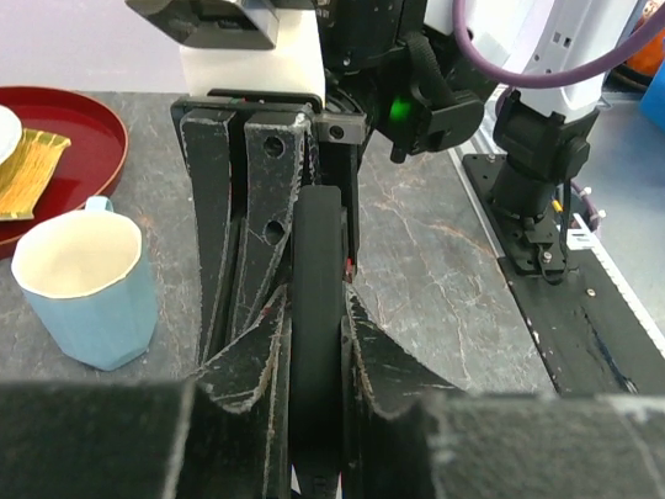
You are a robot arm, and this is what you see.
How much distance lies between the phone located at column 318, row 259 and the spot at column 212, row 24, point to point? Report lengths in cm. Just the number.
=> 9.8
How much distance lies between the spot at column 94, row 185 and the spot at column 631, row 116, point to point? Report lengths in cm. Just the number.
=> 78.7
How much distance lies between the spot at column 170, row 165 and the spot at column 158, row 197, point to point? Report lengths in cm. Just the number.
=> 5.9
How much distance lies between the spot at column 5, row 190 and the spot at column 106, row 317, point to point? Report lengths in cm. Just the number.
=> 25.4
